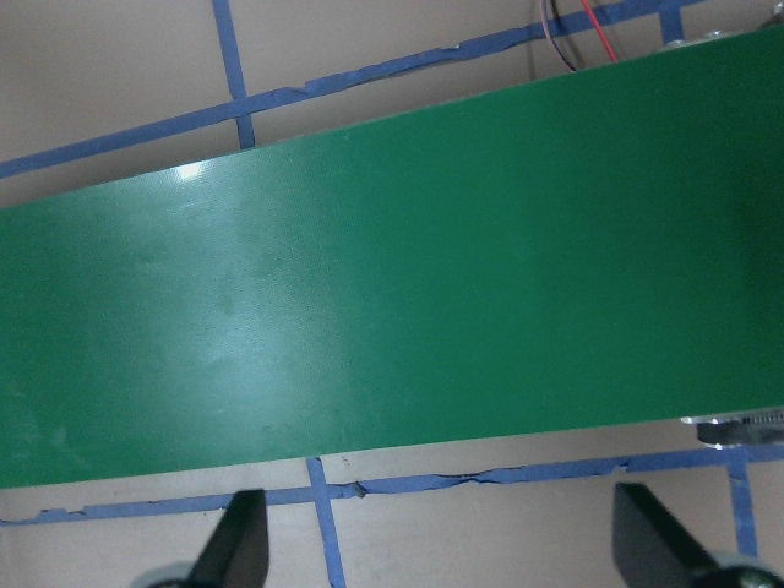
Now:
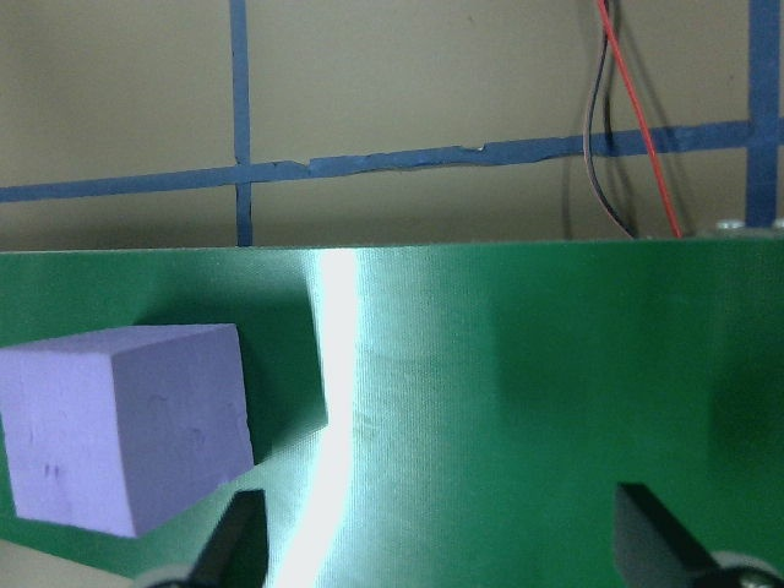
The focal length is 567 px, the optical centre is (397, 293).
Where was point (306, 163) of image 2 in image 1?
[303, 86]
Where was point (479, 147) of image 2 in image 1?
[456, 46]
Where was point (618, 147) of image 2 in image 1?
[565, 28]
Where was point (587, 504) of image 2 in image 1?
[614, 267]
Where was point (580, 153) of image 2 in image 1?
[538, 36]
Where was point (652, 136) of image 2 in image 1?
[592, 11]
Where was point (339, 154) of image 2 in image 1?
[332, 73]
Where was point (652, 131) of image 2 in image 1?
[591, 9]
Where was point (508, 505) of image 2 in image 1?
[556, 287]
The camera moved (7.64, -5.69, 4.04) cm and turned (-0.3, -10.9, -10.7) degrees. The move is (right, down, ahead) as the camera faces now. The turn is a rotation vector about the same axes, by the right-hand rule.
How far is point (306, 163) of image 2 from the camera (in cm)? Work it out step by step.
Same point in image 1: (303, 86)
Lens distortion: small
Corrected for the turn = (303, 86) rotated by (0.3, 10.9, 10.7) degrees = (451, 80)
Parallax in x = 451 - 306 = 145 px
Pixels from centre = 451 - 397 = 54 px
Depth = (focal length · move right - pixels from centre · move ahead) / parallax = (567 · 7.64 - 54 · 4.04) / 145 = (4331.88 - 218.16) / 145 = 4113.72 / 145 = 28.4 cm
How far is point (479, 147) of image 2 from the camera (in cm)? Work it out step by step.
Same point in image 1: (456, 46)
Lens distortion: small
Corrected for the turn = (456, 46) rotated by (0.3, 10.9, 10.7) degrees = (617, 57)
Parallax in x = 617 - 479 = 138 px
Pixels from centre = 617 - 397 = 220 px
Depth = (focal length · move right - pixels from centre · move ahead) / parallax = (567 · 7.64 - 220 · 4.04) / 138 = (4331.88 - 888.8) / 138 = 3443.08 / 138 = 24.9 cm
